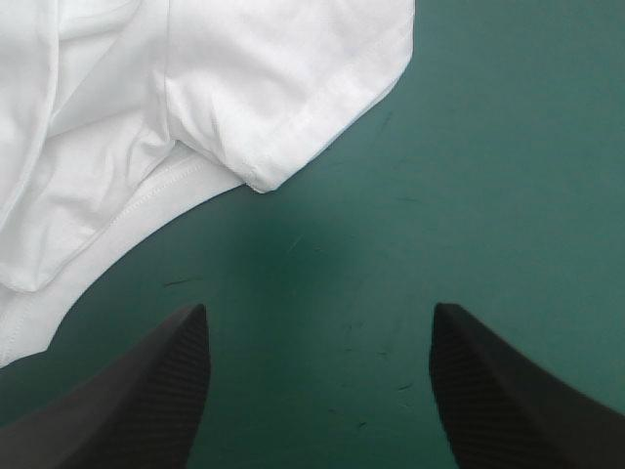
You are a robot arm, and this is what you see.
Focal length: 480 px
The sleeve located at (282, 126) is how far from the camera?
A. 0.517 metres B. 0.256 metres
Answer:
B
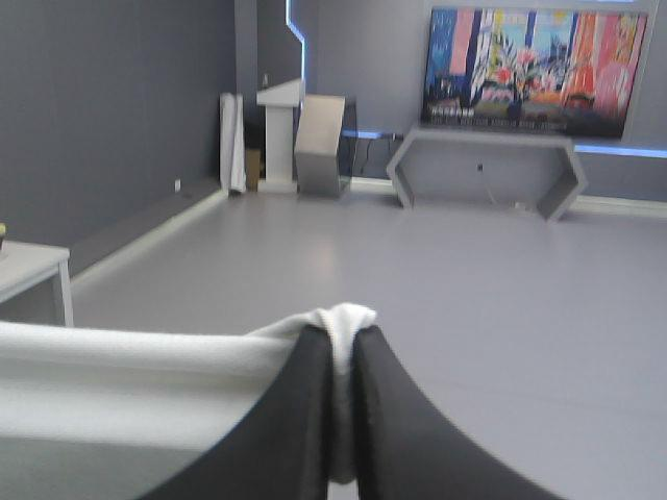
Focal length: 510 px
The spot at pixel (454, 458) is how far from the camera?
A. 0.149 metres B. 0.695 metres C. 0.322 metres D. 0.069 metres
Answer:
D
